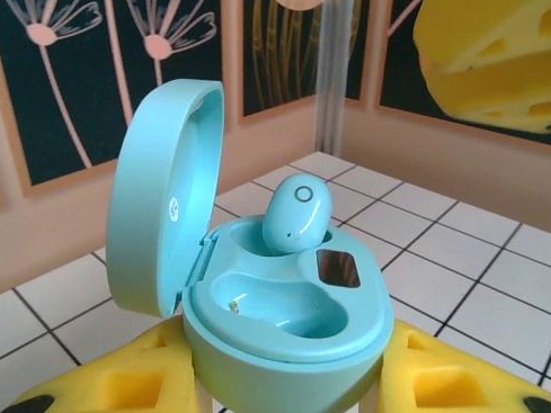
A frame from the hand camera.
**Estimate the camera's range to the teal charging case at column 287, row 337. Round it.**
about 7 cm

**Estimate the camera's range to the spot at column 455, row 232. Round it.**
about 66 cm

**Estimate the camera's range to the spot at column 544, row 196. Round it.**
about 71 cm

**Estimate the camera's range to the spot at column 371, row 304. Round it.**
about 8 cm

